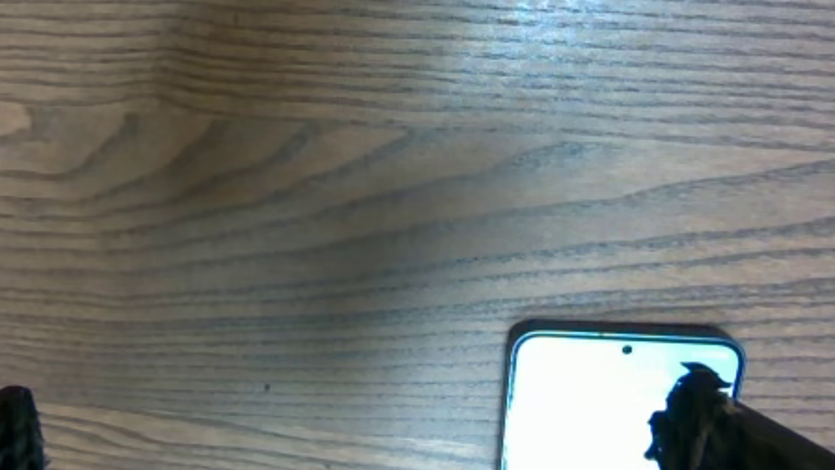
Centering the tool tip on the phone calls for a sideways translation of 3.6 inches to the right.
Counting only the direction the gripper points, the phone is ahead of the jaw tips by 3.7 inches.
